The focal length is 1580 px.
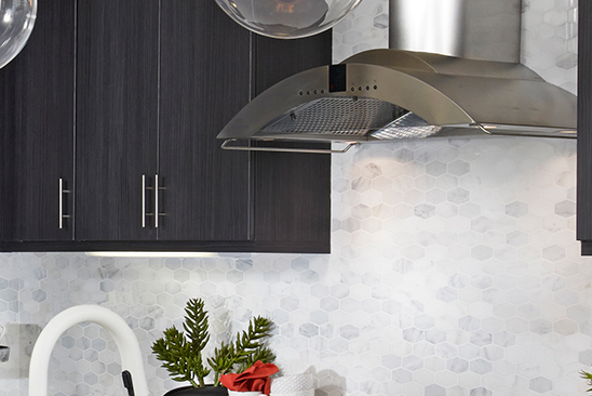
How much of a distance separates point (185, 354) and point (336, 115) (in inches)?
43.6

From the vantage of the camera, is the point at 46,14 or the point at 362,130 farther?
the point at 46,14

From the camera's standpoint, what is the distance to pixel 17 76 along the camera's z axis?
5.39 metres

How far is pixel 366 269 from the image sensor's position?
4729mm

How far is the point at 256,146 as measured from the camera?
4670 mm

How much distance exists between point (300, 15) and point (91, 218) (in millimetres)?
3145

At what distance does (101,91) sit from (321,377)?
116cm

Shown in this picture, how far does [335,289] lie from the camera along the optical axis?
4.82 metres

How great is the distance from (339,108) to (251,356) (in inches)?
40.4

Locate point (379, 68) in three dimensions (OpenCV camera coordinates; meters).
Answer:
(0.21, -0.33, 4.01)

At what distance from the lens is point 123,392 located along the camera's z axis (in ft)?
18.0

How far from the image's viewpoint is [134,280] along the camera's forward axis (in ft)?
18.0

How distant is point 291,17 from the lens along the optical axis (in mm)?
2025

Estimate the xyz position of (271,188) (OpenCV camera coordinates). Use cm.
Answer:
(-7, -3, 471)

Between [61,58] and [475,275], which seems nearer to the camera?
[475,275]

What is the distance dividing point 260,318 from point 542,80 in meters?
1.28

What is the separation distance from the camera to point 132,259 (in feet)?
18.1

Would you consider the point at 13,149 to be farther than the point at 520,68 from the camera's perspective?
Yes

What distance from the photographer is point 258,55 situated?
4.66m

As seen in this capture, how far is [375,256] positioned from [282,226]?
0.29 metres

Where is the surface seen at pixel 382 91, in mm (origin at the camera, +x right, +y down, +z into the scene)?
(219, -269, 3989)
